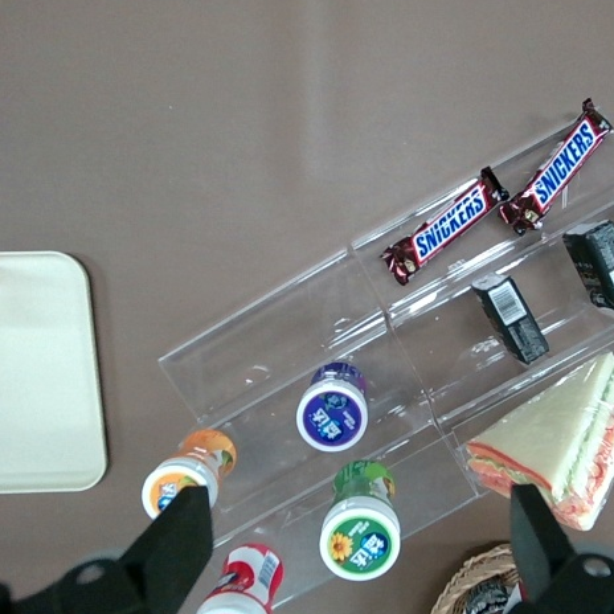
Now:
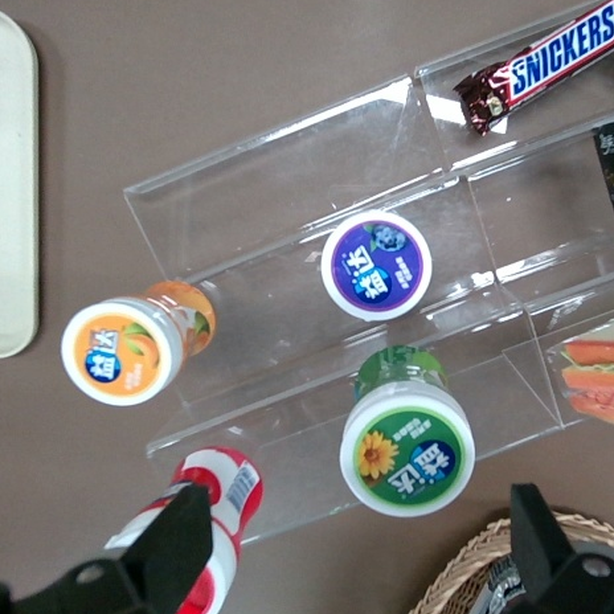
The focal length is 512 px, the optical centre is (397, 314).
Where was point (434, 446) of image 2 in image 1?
[373, 536]
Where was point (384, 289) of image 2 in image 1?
[339, 431]
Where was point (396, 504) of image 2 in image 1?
[357, 573]
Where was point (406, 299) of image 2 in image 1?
[355, 435]
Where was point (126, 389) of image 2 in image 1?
hidden
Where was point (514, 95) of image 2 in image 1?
[421, 258]
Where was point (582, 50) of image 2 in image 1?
[463, 221]
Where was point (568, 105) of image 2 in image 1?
[467, 246]
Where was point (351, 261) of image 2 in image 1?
[315, 418]
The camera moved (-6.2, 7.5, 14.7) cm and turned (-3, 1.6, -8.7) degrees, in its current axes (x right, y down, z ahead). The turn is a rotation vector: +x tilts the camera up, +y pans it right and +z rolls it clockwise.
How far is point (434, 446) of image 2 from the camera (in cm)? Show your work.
Match in image 1: (373, 536)
Lens distortion: small
Corrected for the turn = (373, 536) rotated by (3, -1.6, 8.7) degrees = (329, 498)
Disparity in x = 329 - 434 = -105 px
Pixels from centre = 329 - 397 = -68 px
Depth = (focal length * move right - pixels from centre * move ahead) / disparity = (512 * (-6.2) - (-68) * 14.7) / (-105) = (-3174.4 - (-999.6)) / (-105) = -2174.8 / (-105) = 20.7 cm
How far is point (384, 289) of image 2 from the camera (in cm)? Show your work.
Match in image 1: (339, 431)
Lens distortion: small
Corrected for the turn = (339, 431) rotated by (3, -1.6, 8.7) degrees = (310, 393)
Disparity in y = 393 - 289 = 104 px
Pixels from centre = 393 - 314 = 79 px
Depth = (focal length * move down - pixels from centre * move ahead) / disparity = (512 * 7.5 - 79 * 14.7) / 104 = (3840 - 1161.3) / 104 = 2678.7 / 104 = 25.8 cm
